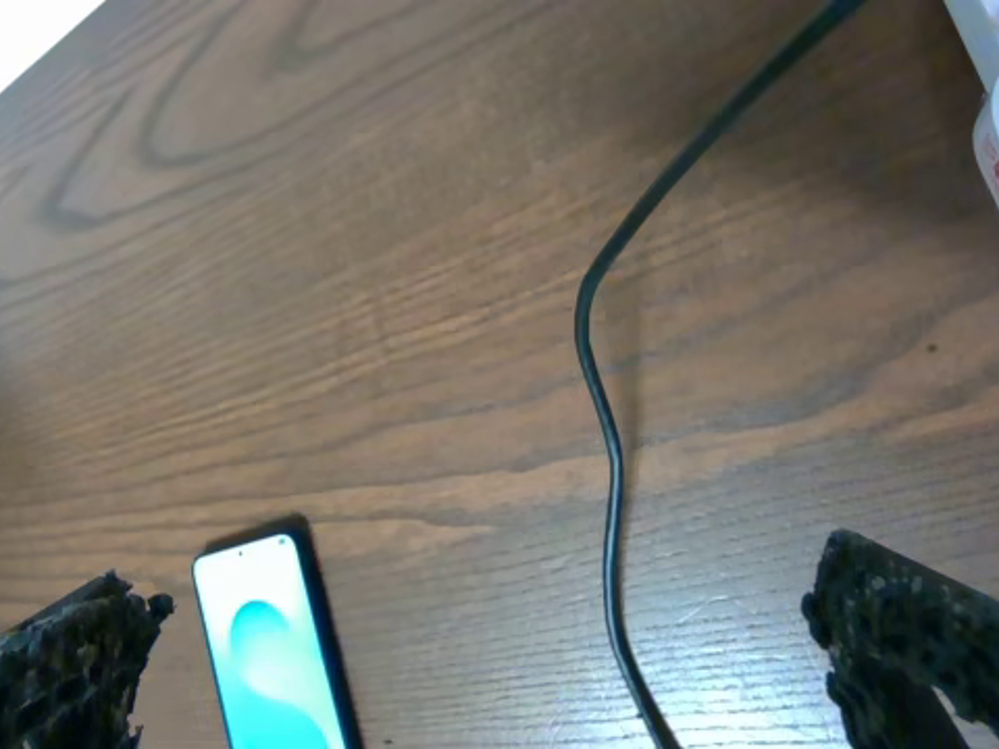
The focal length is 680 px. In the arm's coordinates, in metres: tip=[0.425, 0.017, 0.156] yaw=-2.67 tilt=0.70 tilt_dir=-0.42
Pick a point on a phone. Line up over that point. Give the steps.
Phone: at (277, 664)
Spot straight below the gripper: (670, 509)
Gap right in the image ~ -0.178 m
Gap up in the image ~ -0.081 m
Image right, in the arm's axes = (cos(yaw), sin(yaw)) = (cos(-2.67), sin(-2.67)) = (-0.891, -0.454)
Image up, in the arm's axes = (-sin(yaw), cos(yaw)) = (0.454, -0.891)
Move = gap right * image right + gap up * image up = -0.178 * (-0.891, -0.454) + (-0.081) * (0.454, -0.891) = (0.122, 0.153) m
Target = tip + move = (0.425, 0.017) + (0.122, 0.153) = (0.547, 0.170) m
Distance to move = sqrt(0.122**2 + 0.153**2) = 0.196 m
Lined up already (within 0.02 m)? 0.196 >= 0.02, so no
